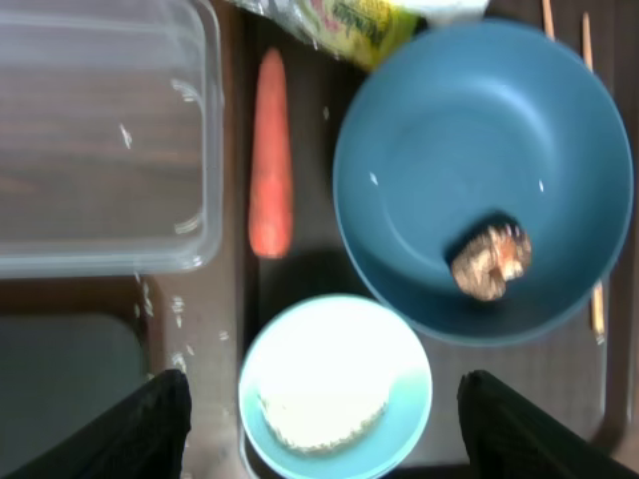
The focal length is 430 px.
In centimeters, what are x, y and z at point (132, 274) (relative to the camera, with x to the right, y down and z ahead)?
(-12.7, 2.4, 29.5)

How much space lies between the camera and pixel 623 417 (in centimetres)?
33.7

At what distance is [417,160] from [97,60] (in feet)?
0.741

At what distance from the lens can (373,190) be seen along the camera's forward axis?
1.003ft

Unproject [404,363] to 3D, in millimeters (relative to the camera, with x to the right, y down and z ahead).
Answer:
(55, 81, 280)

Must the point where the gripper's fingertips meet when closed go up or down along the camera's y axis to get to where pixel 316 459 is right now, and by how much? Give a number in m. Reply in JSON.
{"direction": "down", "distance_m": 0.111}

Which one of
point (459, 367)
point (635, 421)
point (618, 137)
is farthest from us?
point (635, 421)

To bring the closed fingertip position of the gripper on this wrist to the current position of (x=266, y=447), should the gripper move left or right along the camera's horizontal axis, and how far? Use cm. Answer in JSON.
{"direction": "left", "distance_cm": 3.3}

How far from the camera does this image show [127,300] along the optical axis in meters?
0.296

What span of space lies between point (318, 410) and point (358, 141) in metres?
0.184

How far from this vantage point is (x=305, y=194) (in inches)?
11.93

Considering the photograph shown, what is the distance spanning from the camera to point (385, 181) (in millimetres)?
308

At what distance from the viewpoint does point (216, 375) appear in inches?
11.97

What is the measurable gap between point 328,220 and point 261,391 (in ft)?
0.407

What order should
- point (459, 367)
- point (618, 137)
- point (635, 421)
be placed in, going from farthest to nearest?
point (635, 421) → point (459, 367) → point (618, 137)

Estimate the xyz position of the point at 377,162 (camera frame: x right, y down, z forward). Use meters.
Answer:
(0.041, -0.054, 0.304)

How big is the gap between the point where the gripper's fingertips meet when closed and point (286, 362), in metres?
0.203

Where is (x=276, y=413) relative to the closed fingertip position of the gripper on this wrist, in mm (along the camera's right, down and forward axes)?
(-30, 82, 192)

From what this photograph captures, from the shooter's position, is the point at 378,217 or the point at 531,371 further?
the point at 531,371

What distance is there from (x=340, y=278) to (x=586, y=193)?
0.185 m

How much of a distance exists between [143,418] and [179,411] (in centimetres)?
1.9

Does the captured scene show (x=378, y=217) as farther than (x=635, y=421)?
No

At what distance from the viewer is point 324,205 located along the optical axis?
0.305m

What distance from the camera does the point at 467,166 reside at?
314mm

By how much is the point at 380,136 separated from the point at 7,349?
286mm

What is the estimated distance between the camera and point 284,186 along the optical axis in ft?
0.912
